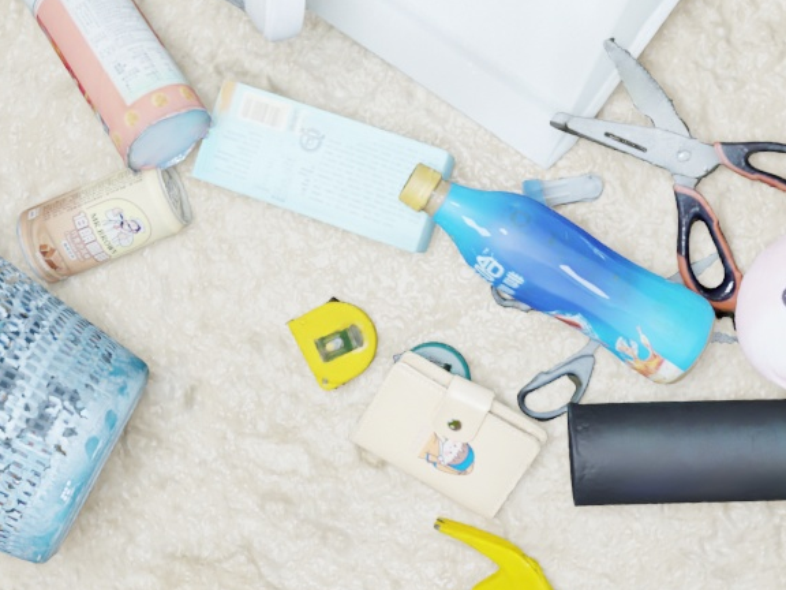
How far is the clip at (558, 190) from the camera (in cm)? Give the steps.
Endpoints: (523, 194), (603, 186)
Real span: about 5.6 cm
Span in pixels = sqrt((603 - 523)^2 + (194 - 186)^2) = 80 px
Focal length: about 1250 px
Depth = focal length * real span / span in pixels = 1250 * 5.6 / 80 = 87.5 cm
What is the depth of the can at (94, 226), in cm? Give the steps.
Endpoints: (23, 252), (185, 188)
Real span: about 12.6 cm
Span in pixels = sqrt((185 - 23)^2 + (252 - 188)^2) = 174 px
Depth = focal length * real span / span in pixels = 1250 * 12.6 / 174 = 90.5 cm
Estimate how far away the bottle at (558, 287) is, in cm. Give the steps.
Endpoints: (404, 183), (698, 357)
Real span: about 22.6 cm
Span in pixels = sqrt((698 - 404)^2 + (357 - 183)^2) = 342 px
Depth = focal length * real span / span in pixels = 1250 * 22.6 / 342 = 82.6 cm
